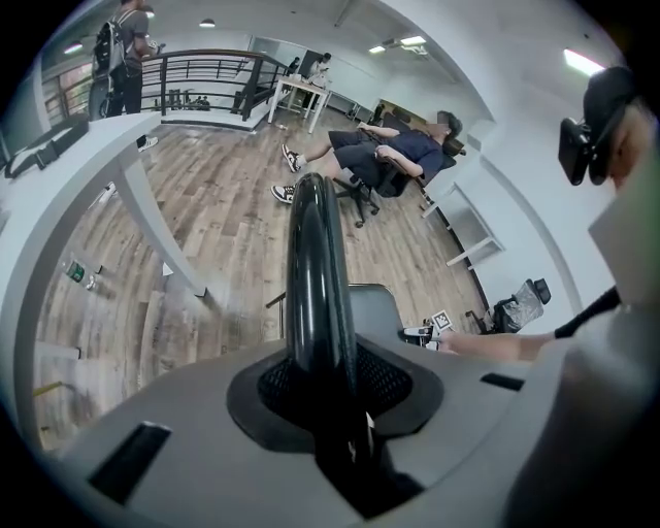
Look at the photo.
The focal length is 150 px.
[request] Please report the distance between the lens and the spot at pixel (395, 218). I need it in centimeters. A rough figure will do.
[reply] 182 centimeters
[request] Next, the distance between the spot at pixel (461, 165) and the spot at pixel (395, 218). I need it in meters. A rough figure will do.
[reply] 2.22 meters
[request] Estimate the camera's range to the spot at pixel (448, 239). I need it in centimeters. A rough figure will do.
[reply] 237 centimeters
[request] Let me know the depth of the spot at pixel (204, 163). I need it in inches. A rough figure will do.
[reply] 40 inches
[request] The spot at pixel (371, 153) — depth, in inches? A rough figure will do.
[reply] 37 inches
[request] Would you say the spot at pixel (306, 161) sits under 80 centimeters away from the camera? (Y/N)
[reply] N
